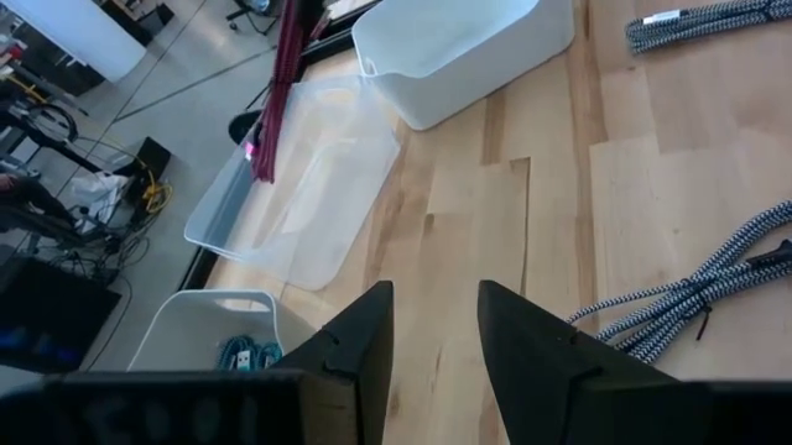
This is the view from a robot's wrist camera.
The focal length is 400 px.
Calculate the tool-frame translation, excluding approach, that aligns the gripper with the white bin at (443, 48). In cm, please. right 3.9 and up 9.0
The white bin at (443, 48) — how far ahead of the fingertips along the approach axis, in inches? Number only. 16.0
